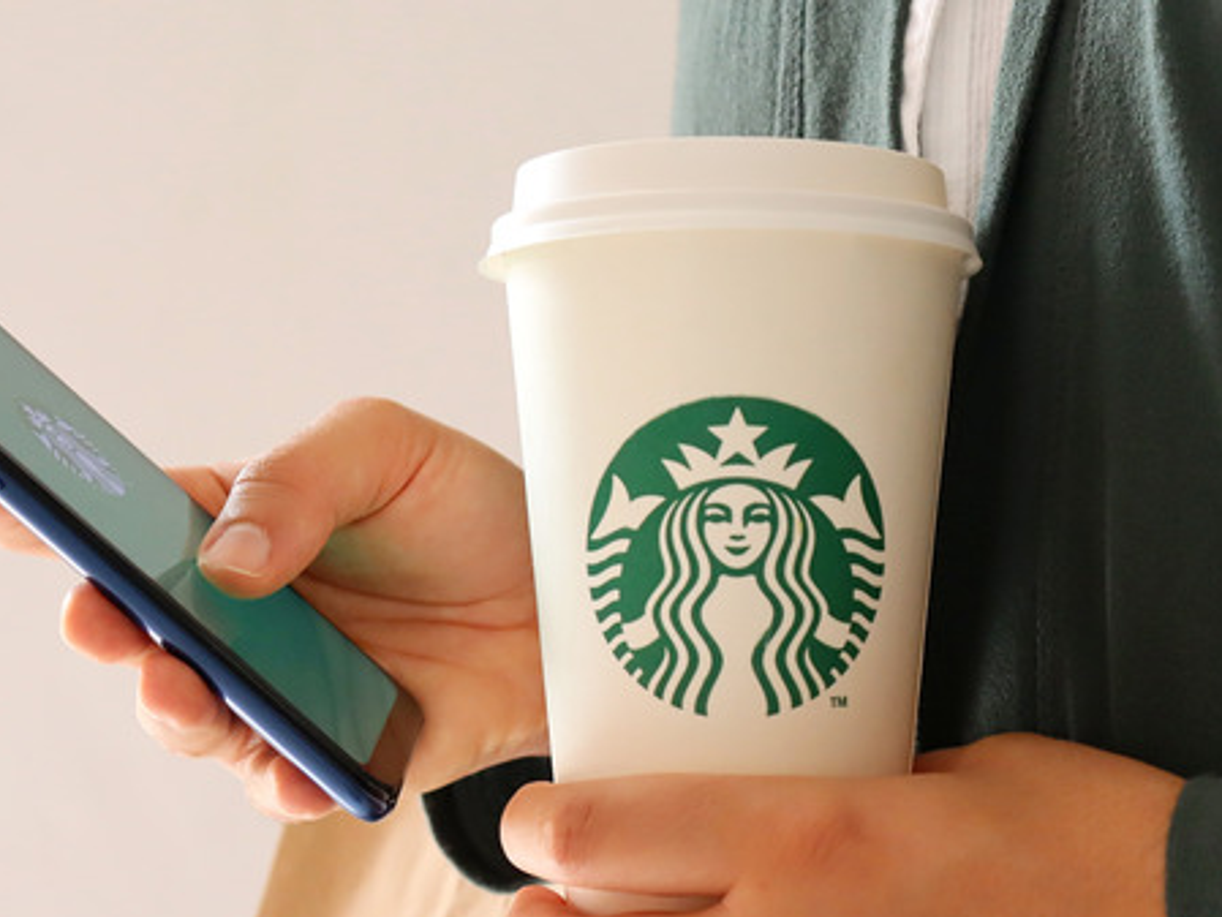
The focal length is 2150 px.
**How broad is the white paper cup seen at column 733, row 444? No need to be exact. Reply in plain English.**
In reality, the white paper cup seen at column 733, row 444 is 75 mm wide.

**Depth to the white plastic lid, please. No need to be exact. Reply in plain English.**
The range from the camera to the white plastic lid is 382 mm.

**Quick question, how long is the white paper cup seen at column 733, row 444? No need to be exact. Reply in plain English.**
In the real world, the longest dimension of the white paper cup seen at column 733, row 444 is about 141 mm.

